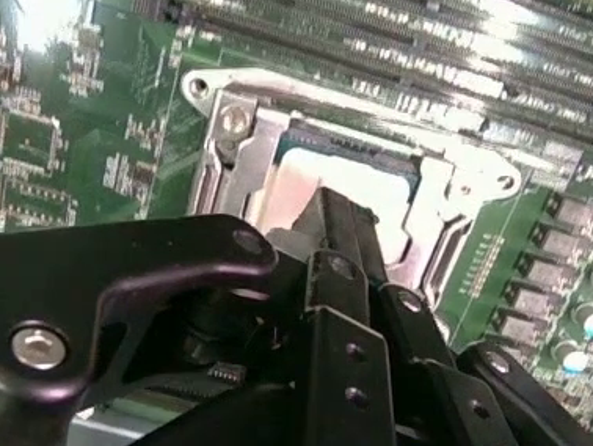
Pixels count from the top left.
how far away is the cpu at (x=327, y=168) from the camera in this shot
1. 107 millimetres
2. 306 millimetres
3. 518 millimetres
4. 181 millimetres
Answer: 4.
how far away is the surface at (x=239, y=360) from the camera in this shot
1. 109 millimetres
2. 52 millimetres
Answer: 1.
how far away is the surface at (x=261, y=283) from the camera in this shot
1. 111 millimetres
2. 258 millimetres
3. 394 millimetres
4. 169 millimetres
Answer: 1.
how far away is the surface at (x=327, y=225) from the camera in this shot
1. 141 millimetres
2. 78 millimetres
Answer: 1.
